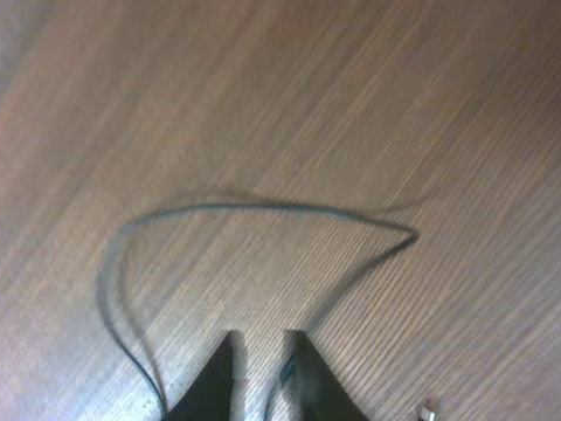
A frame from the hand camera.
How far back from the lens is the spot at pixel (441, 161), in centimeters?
22.5 centimeters
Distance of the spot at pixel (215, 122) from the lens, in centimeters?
27.1 centimeters
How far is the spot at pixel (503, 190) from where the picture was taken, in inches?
8.4 inches
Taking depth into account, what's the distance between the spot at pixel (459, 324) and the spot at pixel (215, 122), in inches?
8.0 inches
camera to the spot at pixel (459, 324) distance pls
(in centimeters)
21.4 centimeters
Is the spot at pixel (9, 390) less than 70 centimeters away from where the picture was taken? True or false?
true
